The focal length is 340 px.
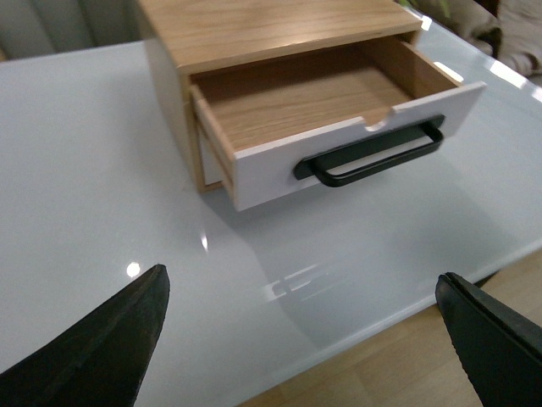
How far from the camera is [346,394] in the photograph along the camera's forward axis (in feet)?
2.957

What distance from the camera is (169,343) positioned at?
0.376m

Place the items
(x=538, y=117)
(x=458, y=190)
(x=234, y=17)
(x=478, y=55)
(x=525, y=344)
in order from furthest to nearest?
(x=478, y=55), (x=538, y=117), (x=458, y=190), (x=234, y=17), (x=525, y=344)

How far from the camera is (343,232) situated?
488mm

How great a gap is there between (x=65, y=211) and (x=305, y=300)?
36.0 cm

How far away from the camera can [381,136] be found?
34.8 cm

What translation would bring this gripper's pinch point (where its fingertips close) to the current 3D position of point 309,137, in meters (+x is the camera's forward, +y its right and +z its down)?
(0.208, 0.027, -0.086)

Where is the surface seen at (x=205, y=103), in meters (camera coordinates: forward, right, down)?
(0.352, -0.068, -0.109)

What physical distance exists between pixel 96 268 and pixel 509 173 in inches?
26.55

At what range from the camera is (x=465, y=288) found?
0.090 meters

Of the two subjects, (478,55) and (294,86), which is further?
(478,55)

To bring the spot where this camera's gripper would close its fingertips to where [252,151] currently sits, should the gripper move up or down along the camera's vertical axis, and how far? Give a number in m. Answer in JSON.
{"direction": "up", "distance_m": 0.071}

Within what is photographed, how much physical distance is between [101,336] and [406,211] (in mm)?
514

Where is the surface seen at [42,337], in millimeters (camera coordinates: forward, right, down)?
(375, -255, 144)

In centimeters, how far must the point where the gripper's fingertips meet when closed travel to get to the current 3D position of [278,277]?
34.1

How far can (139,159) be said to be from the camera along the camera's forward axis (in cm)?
55.0

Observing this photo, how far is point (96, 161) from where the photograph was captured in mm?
546

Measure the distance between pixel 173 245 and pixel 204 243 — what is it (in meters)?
0.042

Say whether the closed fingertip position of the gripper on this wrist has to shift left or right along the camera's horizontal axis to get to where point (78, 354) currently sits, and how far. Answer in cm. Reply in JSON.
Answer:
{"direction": "left", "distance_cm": 4.6}

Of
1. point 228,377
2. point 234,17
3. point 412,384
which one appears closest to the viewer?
point 228,377

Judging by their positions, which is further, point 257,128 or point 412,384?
point 412,384

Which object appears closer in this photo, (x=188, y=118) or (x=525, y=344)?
(x=525, y=344)

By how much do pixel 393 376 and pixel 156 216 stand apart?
0.896m

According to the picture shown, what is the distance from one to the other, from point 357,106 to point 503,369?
1.330 ft

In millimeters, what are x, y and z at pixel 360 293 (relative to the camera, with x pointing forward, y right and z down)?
(430, 114, 109)

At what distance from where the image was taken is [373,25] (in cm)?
42.0

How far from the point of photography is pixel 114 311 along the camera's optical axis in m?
0.077
